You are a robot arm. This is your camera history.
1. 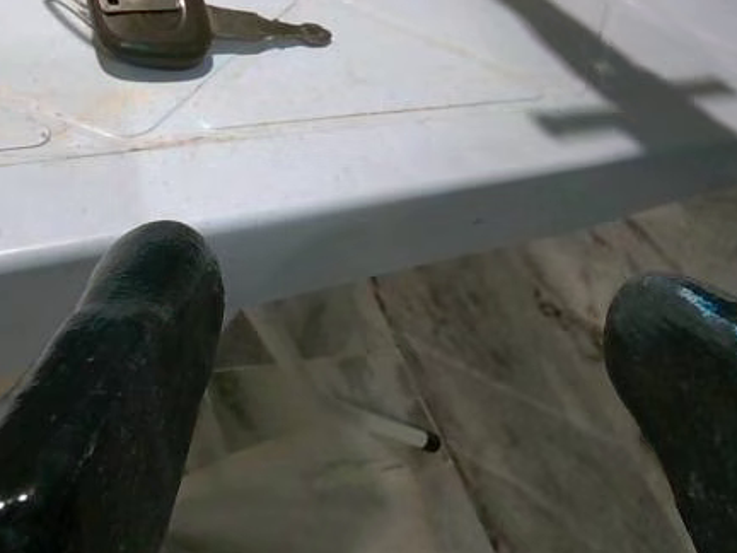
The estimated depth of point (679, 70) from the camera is 30.3 centimeters.
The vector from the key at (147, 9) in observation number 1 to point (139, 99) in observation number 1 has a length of 2.5 centimeters.
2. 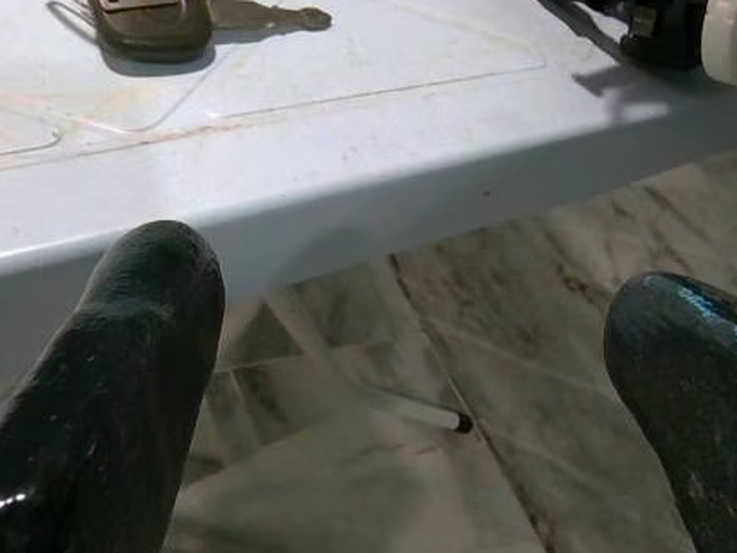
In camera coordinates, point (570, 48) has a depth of 25.5 centimeters.
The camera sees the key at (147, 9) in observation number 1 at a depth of 18.3 centimeters.
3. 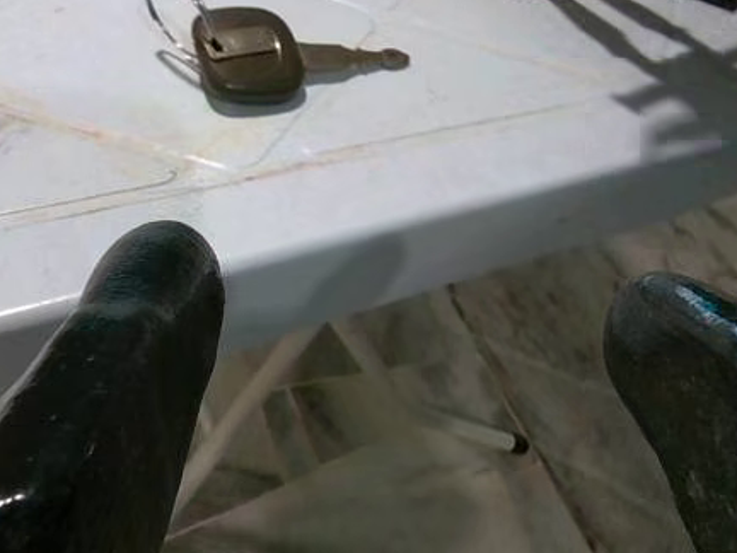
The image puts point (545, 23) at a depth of 28.1 centimeters.
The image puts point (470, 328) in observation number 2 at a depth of 106.7 centimeters.
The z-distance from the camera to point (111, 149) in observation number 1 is 16.8 centimeters.
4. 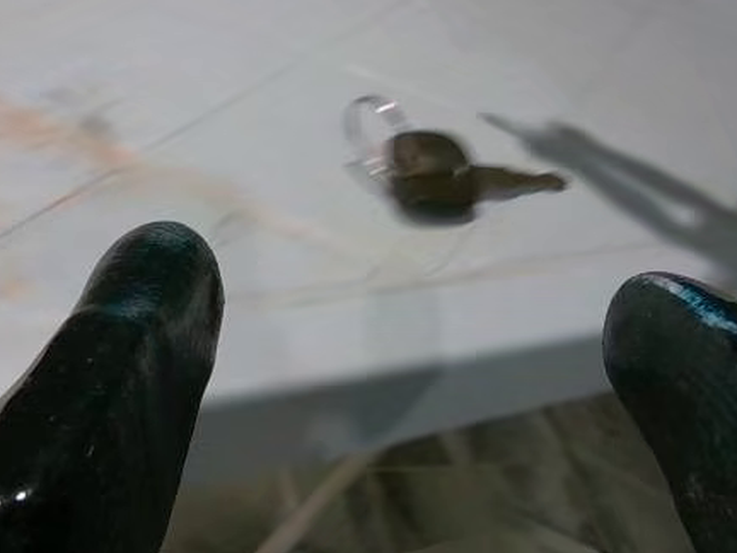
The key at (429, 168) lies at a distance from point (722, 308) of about 15.6 centimeters.
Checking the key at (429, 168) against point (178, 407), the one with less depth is point (178, 407).
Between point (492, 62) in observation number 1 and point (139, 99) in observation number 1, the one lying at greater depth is point (492, 62) in observation number 1.
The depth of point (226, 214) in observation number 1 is 17.2 centimeters.
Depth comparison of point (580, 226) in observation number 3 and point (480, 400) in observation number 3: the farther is point (480, 400) in observation number 3.
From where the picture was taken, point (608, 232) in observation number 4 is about 25.6 centimeters away.
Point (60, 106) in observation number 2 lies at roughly 17.3 centimeters from the camera.
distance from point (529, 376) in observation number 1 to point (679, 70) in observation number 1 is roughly 84.4 centimeters
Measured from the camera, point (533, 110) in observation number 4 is 31.0 centimeters away.
